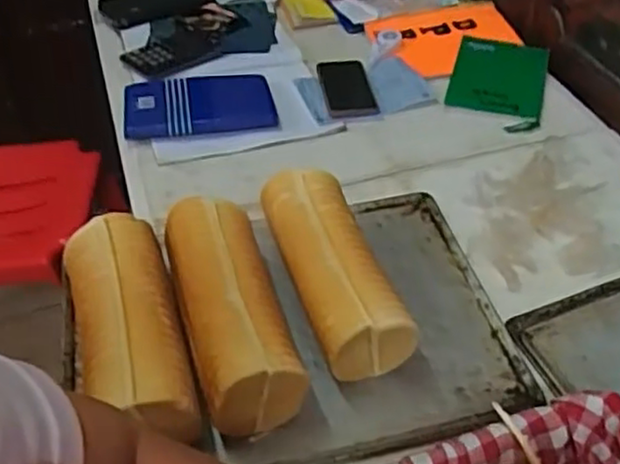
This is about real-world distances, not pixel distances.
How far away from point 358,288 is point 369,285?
0.038 ft

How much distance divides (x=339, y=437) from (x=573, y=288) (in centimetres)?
32.6

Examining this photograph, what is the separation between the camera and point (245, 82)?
1071 millimetres

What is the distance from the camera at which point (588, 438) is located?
573mm

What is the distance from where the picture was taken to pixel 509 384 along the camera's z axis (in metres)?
0.688

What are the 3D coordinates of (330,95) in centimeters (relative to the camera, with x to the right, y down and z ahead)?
(3.2, -21.5, 109.4)

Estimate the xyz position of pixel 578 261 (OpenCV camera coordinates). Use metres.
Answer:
(0.314, 0.035, 0.796)

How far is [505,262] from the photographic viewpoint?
0.793 m

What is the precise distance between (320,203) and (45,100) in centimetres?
95.9

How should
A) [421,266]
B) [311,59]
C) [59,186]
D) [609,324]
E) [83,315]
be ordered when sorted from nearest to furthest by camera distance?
1. [83,315]
2. [609,324]
3. [421,266]
4. [311,59]
5. [59,186]

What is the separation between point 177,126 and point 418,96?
35.8cm

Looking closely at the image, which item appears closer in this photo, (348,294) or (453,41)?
(348,294)

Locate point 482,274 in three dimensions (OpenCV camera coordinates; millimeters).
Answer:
(196, 49, 783)

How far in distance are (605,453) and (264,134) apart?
0.597 metres

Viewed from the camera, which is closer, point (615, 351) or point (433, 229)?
point (615, 351)

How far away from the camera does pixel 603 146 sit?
0.950 meters

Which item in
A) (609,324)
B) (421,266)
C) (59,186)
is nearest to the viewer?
(609,324)

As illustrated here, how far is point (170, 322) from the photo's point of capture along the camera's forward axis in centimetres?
65.0

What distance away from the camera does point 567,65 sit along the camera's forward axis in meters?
1.131

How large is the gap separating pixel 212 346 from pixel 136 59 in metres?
0.605

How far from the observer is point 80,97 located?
57.67 inches

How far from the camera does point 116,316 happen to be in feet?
2.102

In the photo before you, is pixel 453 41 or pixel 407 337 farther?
pixel 453 41
